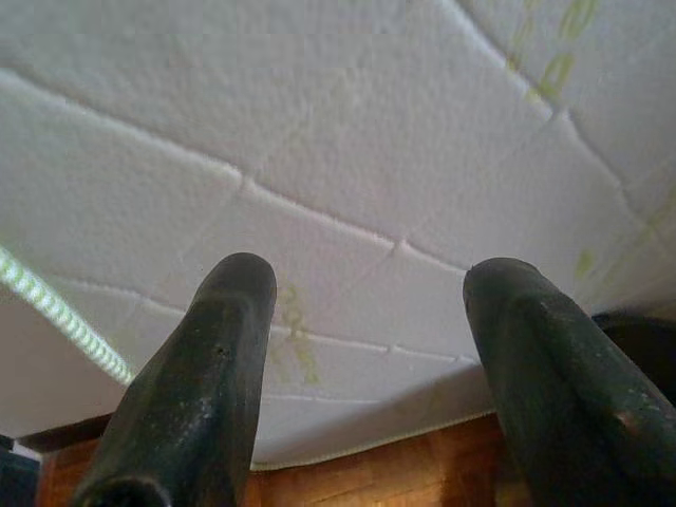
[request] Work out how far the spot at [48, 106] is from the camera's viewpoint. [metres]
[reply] About 0.154 m.
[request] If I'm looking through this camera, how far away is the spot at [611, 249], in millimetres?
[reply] About 369 mm.
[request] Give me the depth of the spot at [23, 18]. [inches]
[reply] About 5.2 in.
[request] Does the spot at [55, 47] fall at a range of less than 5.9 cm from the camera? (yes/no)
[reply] No.
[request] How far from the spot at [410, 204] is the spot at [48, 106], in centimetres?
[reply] About 17.4 cm.
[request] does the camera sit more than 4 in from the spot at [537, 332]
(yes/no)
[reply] No.
